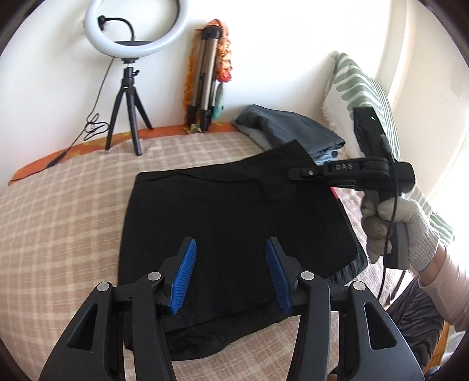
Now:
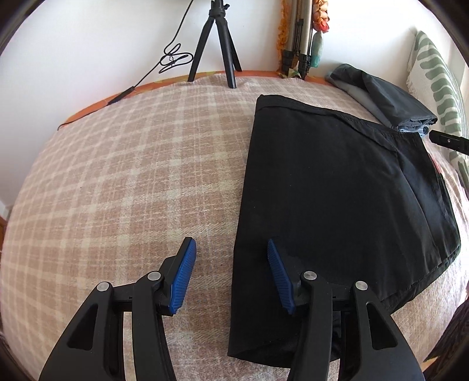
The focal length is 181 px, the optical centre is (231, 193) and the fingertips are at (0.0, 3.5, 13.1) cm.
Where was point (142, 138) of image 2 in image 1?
[72, 210]
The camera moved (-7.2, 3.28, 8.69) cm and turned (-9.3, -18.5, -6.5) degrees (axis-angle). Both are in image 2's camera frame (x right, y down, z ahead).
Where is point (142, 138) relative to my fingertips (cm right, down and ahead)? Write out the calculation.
Match in image 1: (72, 210)
Lens distortion: too large to triangulate
Depth by eye: about 20.9 cm
Right of the camera: about -11.7 cm
Down from the camera: about -7.3 cm
From the fingertips = (right, down, depth) - fingertips = (-11.7, -7.3, 20.9) - (0.0, 3.5, 13.1) = (-11.7, -10.8, 7.8) cm
Would closing now pinch that exact spot? no
